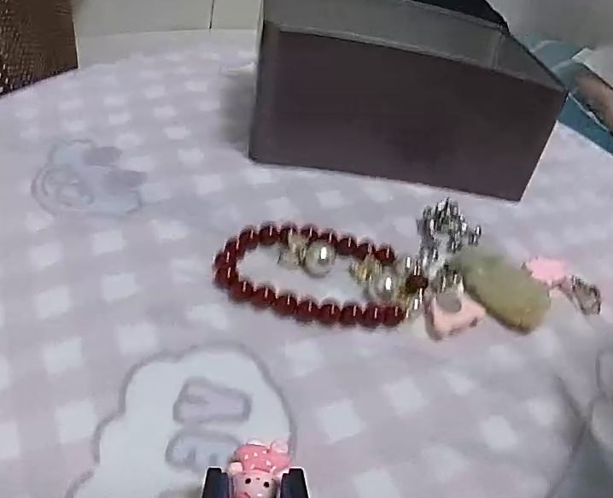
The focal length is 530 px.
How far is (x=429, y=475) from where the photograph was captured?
13.9 cm

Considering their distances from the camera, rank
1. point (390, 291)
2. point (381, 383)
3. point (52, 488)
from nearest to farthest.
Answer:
point (52, 488) → point (381, 383) → point (390, 291)

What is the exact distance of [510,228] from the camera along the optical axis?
24.2cm

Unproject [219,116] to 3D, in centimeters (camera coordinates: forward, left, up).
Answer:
(27.0, 4.4, 7.1)

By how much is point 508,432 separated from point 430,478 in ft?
0.12

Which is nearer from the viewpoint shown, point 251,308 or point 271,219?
point 251,308

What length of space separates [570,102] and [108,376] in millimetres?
1462

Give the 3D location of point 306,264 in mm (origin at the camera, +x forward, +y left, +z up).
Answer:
(194, 0, -6)

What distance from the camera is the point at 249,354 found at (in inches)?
6.30

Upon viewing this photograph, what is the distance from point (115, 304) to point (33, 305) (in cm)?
2.9

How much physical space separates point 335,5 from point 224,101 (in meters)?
0.08

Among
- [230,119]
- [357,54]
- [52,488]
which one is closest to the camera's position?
[52,488]

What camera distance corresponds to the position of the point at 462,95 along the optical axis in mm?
220

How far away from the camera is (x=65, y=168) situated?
0.718ft

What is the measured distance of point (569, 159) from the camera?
32.3cm

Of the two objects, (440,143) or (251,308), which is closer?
(251,308)

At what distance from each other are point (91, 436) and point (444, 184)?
19.6cm

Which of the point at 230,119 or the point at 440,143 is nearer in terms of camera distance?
the point at 440,143

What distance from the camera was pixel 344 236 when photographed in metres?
0.20

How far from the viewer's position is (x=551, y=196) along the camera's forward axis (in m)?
0.28

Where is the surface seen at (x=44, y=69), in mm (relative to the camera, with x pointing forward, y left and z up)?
(724, 397, 302)

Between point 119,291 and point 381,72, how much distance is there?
0.448 ft

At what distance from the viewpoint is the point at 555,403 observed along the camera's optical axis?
0.17m
